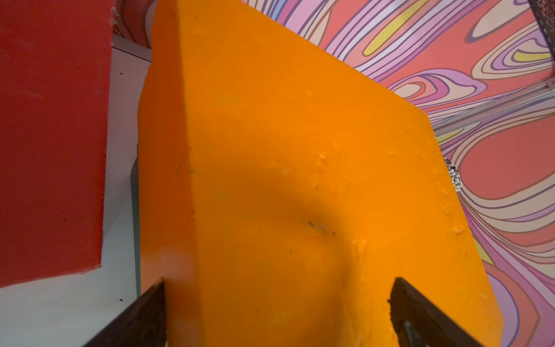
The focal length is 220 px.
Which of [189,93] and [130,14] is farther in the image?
[130,14]

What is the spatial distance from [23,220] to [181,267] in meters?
0.117

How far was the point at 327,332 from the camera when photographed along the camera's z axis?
0.088 m

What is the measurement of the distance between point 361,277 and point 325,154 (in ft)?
0.201

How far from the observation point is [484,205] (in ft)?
1.960

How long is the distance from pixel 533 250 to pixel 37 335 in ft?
2.880

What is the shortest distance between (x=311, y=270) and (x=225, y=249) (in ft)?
0.128

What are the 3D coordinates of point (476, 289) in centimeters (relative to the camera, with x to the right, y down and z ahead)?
(18.9, 10.4, 21.1)

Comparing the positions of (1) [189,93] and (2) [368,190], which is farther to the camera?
(2) [368,190]

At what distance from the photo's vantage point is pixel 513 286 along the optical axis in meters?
0.543

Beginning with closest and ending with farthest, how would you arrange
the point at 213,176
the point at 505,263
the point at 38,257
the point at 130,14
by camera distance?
the point at 213,176 → the point at 38,257 → the point at 130,14 → the point at 505,263

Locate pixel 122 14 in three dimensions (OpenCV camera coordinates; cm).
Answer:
(-21.0, -20.1, 29.0)

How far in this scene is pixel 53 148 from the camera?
13.8 centimetres

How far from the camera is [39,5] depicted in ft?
0.498

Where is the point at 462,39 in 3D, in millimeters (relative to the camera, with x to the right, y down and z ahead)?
(344, -234, 398)

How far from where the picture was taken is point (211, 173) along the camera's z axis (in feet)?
0.260

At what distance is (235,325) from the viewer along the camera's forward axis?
69 mm

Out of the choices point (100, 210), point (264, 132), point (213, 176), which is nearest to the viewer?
point (213, 176)

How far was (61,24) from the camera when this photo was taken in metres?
0.157

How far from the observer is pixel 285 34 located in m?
0.133

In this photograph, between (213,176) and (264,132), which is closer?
(213,176)

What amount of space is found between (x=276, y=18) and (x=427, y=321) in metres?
0.368

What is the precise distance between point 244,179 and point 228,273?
3.2 cm
